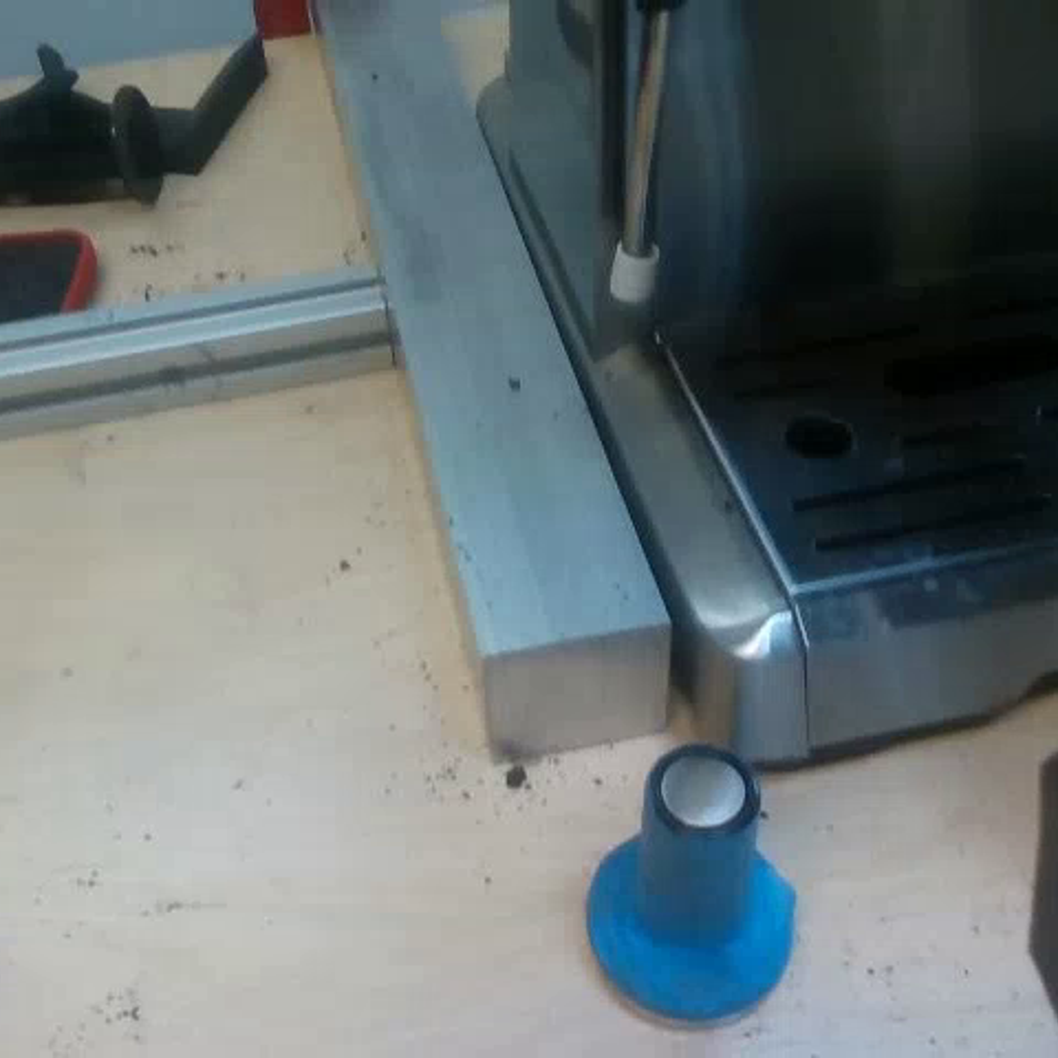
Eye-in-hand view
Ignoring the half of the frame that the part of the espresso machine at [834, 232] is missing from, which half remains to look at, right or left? right
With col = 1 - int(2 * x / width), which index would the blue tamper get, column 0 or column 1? column 0
